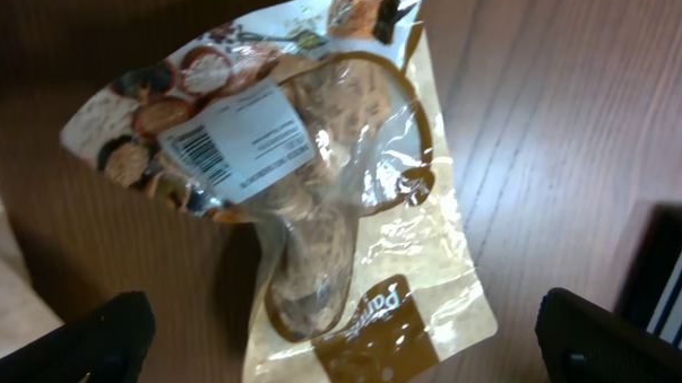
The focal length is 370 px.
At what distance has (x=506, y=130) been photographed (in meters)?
0.21

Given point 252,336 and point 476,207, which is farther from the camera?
point 476,207

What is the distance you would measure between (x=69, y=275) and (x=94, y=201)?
4.7 cm

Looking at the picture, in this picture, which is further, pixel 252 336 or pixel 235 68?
pixel 252 336

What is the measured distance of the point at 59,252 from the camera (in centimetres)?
19.8

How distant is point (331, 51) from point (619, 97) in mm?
176

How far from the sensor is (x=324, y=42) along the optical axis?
15.1 cm

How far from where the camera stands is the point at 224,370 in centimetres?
23.7

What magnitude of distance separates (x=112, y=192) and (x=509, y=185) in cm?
22.3

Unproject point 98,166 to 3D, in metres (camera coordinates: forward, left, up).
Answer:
(0.129, 0.085, 0.009)

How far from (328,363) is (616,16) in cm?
25.0

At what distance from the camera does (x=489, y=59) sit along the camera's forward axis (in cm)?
19.3

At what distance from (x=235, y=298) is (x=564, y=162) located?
0.706ft

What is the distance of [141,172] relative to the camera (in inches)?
5.51

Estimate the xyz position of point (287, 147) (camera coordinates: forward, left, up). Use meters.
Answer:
(0.142, 0.020, 0.017)

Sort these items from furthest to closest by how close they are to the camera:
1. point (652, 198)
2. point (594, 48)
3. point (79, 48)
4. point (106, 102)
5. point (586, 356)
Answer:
point (652, 198) → point (594, 48) → point (79, 48) → point (106, 102) → point (586, 356)

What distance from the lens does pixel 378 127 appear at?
7.01 inches

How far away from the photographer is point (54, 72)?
169mm

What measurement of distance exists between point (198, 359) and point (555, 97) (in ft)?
0.87

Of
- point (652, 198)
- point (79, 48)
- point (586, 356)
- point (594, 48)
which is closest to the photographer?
point (586, 356)

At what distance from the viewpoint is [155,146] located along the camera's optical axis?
5.46 inches

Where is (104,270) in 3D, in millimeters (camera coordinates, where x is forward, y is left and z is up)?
(204, 131, -44)

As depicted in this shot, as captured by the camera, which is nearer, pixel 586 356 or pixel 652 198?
pixel 586 356
